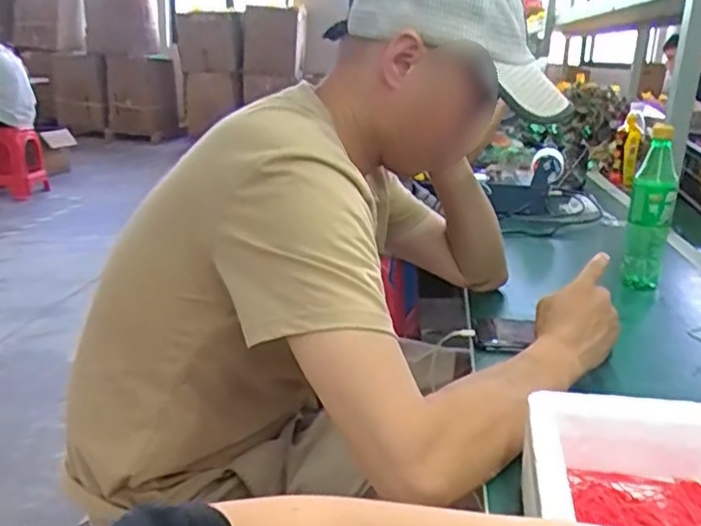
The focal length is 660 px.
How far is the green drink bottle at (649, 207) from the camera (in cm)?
99.4
